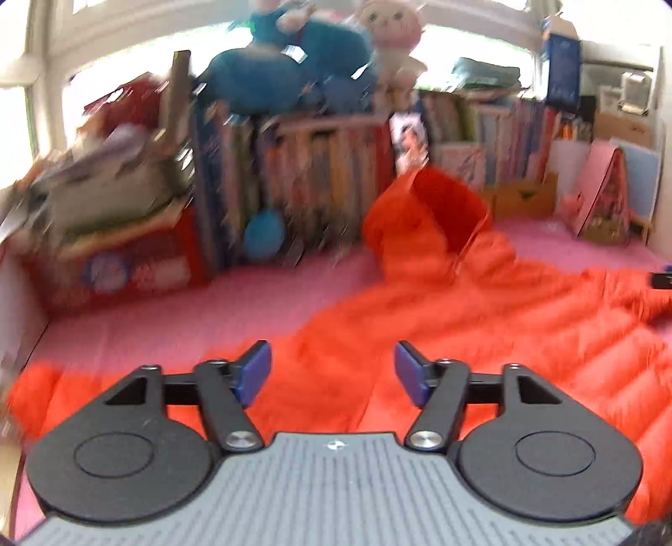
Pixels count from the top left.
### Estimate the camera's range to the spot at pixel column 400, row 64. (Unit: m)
0.495 meters

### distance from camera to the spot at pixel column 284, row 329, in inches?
16.7 inches

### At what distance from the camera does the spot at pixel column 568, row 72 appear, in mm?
502 millimeters

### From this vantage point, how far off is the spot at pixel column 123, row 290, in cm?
43.7 centimeters

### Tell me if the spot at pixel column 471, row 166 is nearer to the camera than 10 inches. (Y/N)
N

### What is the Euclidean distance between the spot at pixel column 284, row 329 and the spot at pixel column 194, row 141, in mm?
300 millimeters

